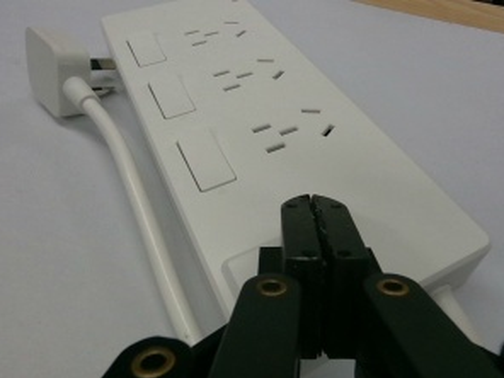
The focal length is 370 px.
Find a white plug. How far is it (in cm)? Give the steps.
Position in the image: (57, 57)
Edges: (58, 33), (58, 116)
Size in pixels = 116 − 33 = 83 px
Real size ≈ 3.9 cm
Depth = focal length × real size / size in pixels = 370 × 3.9 / 83 = 17.4 cm
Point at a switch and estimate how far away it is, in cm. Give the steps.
Position in the image: (200, 148)
Edges: (189, 166), (220, 151)
Size in pixels = √((220 − 189)² + (166 − 151)²) = 34 px
Real size ≈ 1.3 cm
Depth = focal length × real size / size in pixels = 370 × 1.3 / 34 = 14.1 cm
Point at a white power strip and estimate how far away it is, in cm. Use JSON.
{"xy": [259, 135], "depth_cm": 14.6}
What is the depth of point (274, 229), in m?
0.115
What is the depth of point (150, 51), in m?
0.184
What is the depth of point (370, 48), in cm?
23.4
